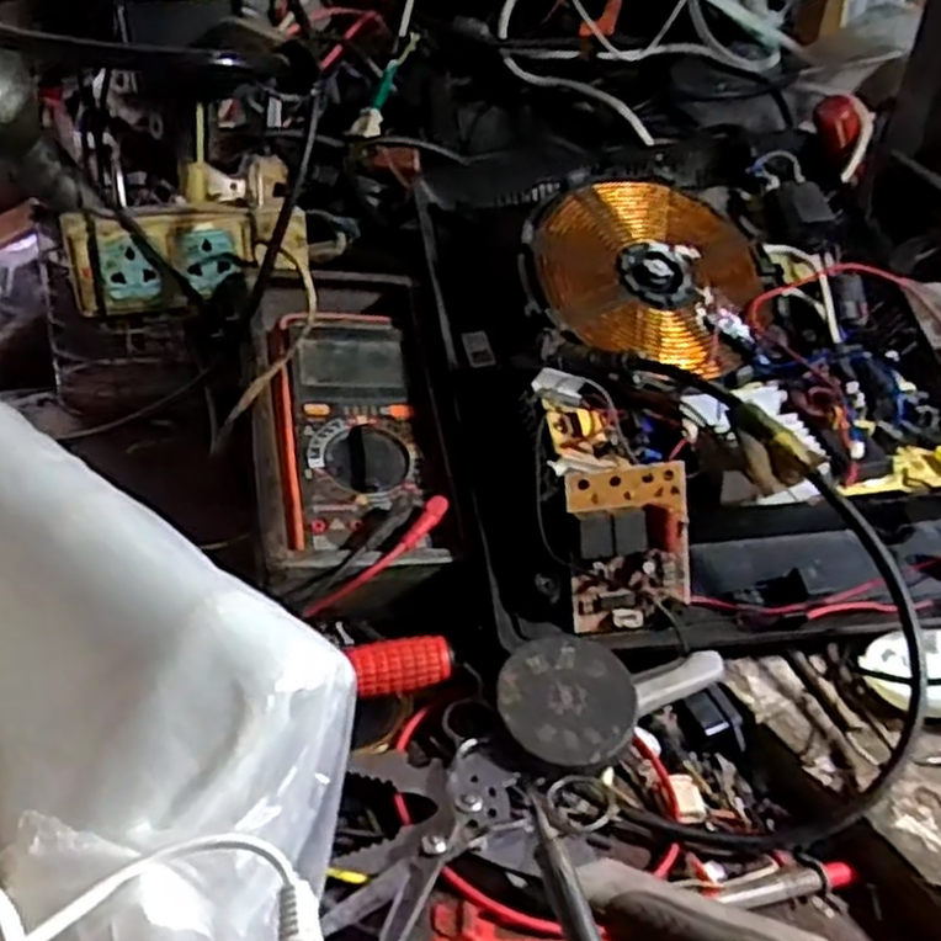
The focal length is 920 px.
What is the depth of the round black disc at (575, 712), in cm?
37.1
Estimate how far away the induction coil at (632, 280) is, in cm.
54.1
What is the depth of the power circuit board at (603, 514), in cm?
44.1
